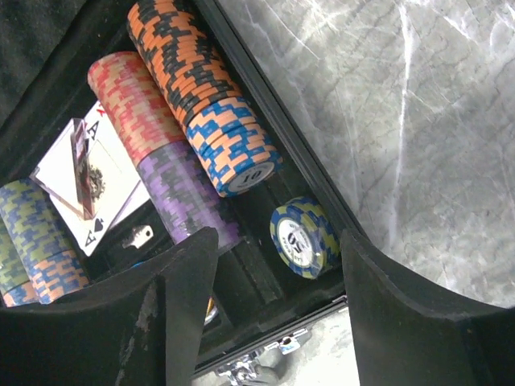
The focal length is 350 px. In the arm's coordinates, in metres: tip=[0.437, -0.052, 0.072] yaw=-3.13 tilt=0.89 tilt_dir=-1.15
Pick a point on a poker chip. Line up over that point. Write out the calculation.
Poker chip: pixel (302, 233)
Spot straight below the gripper: (304, 225)
Gap right in the picture ≈ -0.001 m
Gap up in the picture ≈ -0.004 m
Picture right, in the arm's axes = (cos(yaw), sin(yaw)) = (cos(-3.13), sin(-3.13)) = (-1.000, -0.012)
Picture up, in the arm's axes = (-sin(yaw), cos(yaw)) = (0.012, -1.000)
Move = gap right * picture right + gap up * picture up = -0.001 * (-1.000, -0.012) + (-0.004) * (0.012, -1.000) = (0.001, 0.004) m
Goal = tip + move = (0.437, -0.052) + (0.001, 0.004) = (0.438, -0.048) m
Distance to move = sqrt(0.001^2 + 0.004^2) = 0.004 m
Lined up already (within 0.02 m)? 0.004 < 0.02, so yes
